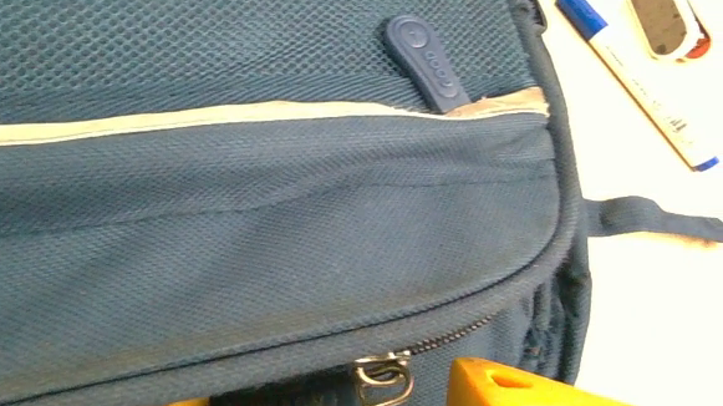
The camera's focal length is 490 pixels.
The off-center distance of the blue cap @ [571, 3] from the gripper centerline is 15.4 centimeters to the right.
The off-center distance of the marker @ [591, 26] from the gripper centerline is 16.4 centimeters to the right.
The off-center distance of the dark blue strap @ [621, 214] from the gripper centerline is 15.2 centimeters to the right.
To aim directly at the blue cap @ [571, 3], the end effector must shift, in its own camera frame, up.
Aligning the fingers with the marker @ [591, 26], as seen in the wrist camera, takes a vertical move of 4.1 centimeters up.
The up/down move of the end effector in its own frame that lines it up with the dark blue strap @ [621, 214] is 4.0 centimeters down.
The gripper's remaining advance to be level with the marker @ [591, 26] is 24.4 centimeters.
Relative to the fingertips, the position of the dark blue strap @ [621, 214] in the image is higher.
